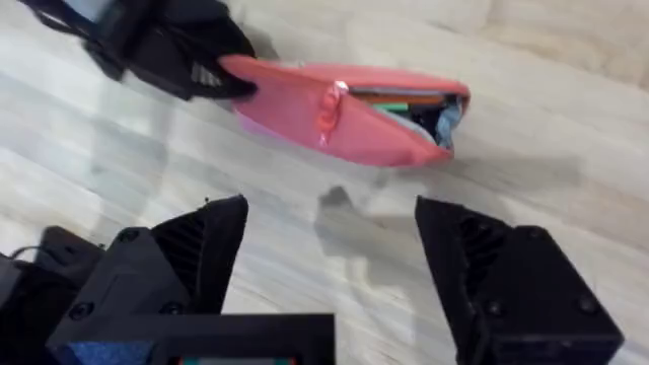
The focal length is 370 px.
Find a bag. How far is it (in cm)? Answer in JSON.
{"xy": [375, 116], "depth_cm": 29.8}
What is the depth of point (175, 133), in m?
0.437
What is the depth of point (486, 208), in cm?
36.2
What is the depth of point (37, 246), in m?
0.468
